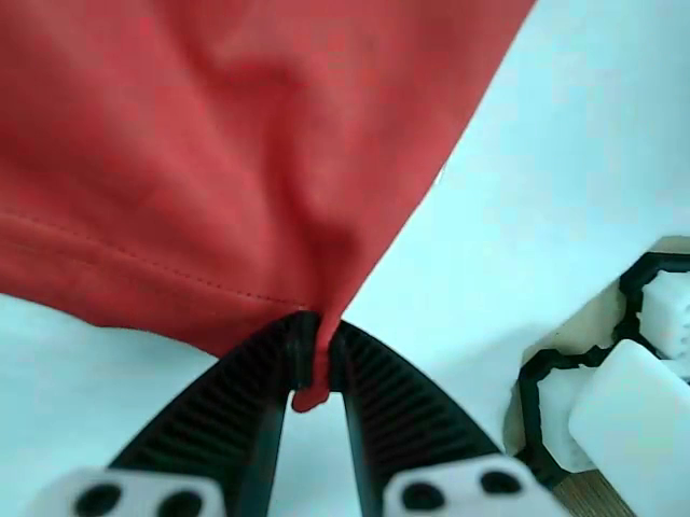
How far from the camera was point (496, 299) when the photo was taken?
0.601ft

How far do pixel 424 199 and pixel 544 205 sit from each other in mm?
47

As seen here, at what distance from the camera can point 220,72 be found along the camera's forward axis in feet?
0.377

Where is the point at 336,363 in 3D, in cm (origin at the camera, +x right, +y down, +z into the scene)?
(-0.2, 2.6, 12.2)

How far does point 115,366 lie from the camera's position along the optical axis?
143 millimetres

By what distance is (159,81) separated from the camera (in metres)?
0.110

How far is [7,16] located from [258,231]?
0.068 meters

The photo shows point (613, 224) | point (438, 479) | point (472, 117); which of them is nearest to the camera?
point (438, 479)

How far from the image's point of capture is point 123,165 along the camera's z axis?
11.2cm

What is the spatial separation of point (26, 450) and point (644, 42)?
0.222 m

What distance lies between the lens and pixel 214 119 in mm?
118

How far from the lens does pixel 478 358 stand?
19.6cm

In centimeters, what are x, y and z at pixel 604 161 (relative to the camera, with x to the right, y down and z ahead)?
(8.7, -3.4, 16.5)

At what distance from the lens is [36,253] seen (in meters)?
0.116

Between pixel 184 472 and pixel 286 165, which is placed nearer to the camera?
pixel 184 472

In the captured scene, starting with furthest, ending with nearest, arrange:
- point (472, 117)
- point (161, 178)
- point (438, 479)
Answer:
point (472, 117), point (161, 178), point (438, 479)

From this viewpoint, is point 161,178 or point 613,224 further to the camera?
point 613,224

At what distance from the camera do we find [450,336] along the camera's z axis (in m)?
0.185

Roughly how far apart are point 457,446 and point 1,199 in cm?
11.2

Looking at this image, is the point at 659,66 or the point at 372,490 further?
the point at 659,66

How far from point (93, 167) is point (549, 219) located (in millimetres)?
142

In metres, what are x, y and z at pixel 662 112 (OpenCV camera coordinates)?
(0.104, -0.049, 0.160)

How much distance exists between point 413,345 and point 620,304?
99 millimetres
